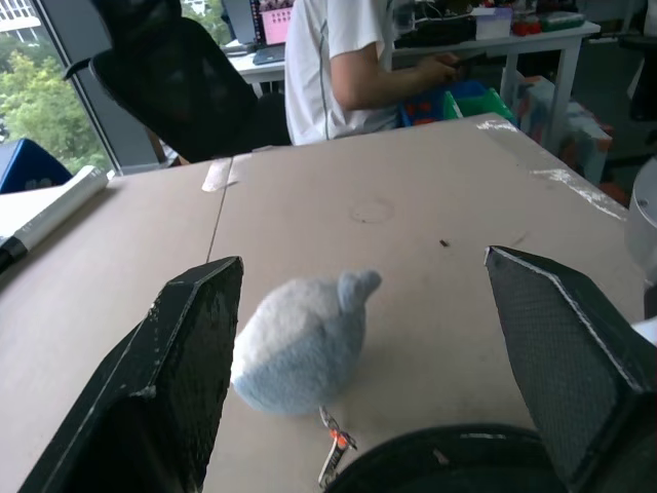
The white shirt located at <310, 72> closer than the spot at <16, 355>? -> No.
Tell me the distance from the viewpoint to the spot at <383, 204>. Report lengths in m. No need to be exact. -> 0.43 metres.
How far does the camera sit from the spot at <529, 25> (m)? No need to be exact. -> 1.04 metres.
